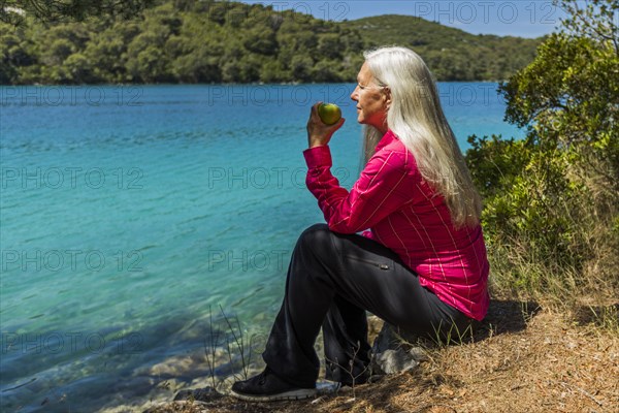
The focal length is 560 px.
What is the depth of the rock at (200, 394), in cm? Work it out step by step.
Opposite edges: (175, 394), (222, 394)
Physical size: about 28.1 cm
Size in the image = 222 - 175 = 47 px
Distance from the camera = focal length * physical size / size in the image = 560 * 28.1 / 47 = 334.8 cm
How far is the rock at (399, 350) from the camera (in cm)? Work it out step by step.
Opposite edges: (370, 353), (425, 353)
Physical size: about 30.7 cm
Size in the image = 425 - 370 = 55 px
Distance from the camera = focal length * physical size / size in the image = 560 * 30.7 / 55 = 312.6 cm
